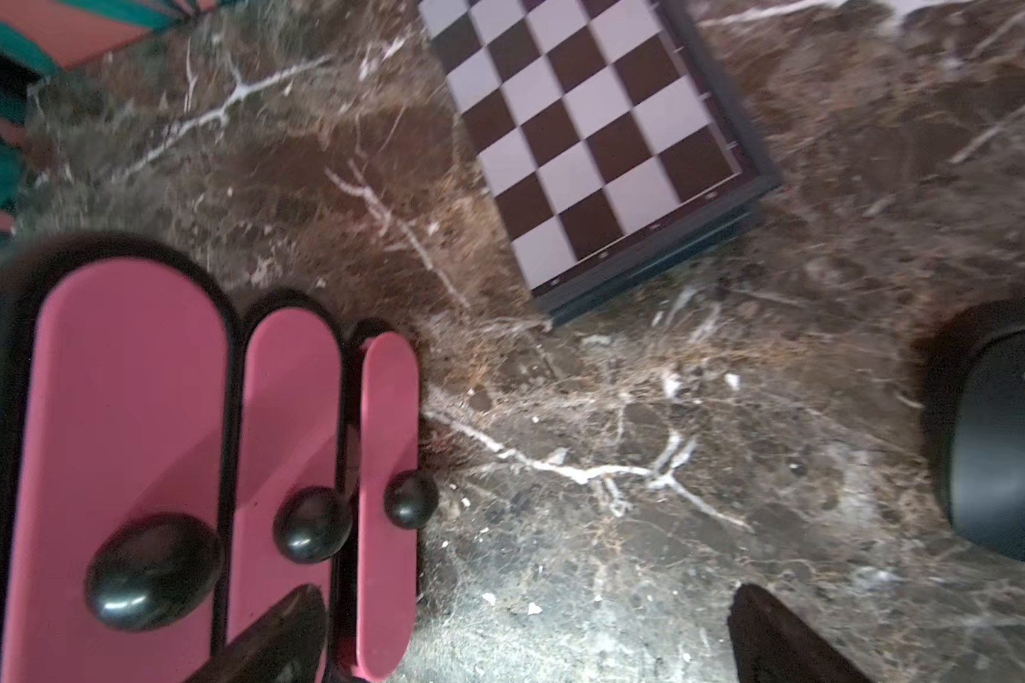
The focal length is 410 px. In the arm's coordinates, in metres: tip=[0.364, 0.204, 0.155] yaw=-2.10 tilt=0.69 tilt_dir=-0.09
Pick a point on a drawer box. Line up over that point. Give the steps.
Drawer box: at (126, 440)
Spot straight below the gripper: (610, 506)
Offset right in the image ≈ -0.124 m
Offset up in the image ≈ 0.034 m
Image right, in the arm's axes = (cos(yaw), sin(yaw)) = (cos(-2.10), sin(-2.10)) = (-0.505, -0.863)
Image up, in the arm's axes = (-sin(yaw), cos(yaw)) = (0.863, -0.505)
Move = offset right × image right + offset up × image up = -0.124 × (-0.505, -0.863) + 0.034 × (0.863, -0.505) = (0.092, 0.090) m
New position = tip + move = (0.364, 0.204) + (0.092, 0.090) = (0.456, 0.294) m
Distance to move = √(0.092² + 0.090²) = 0.129 m
Lined up to begin with (within 0.02 m)? 0.129 ≥ 0.02, so no
